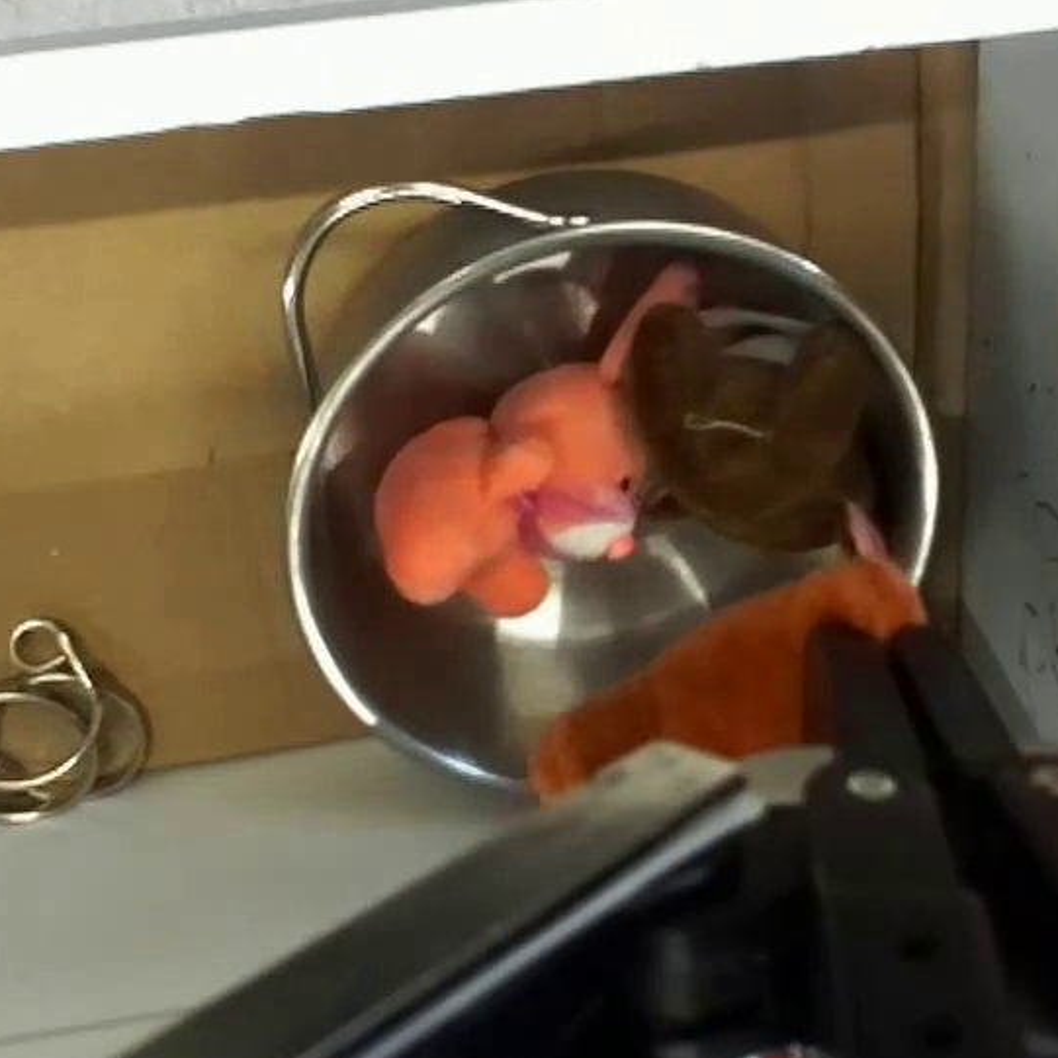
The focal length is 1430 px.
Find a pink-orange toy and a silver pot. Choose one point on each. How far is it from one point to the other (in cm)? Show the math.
Pink-orange toy: at (513, 485), depth: about 27.3 cm
Silver pot: at (452, 675), depth: about 28.4 cm
Offset across the image: about 3.9 cm
Depth offset = 28.4 - 27.3 = 1.1 cm
Total distance = sqrt(offset across the image^2 + depth offset^2) = sqrt(3.9^2 + 1.1^2) = 4.1 cm
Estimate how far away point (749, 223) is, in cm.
26.9
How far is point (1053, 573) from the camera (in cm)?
27.1
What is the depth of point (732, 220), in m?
0.262
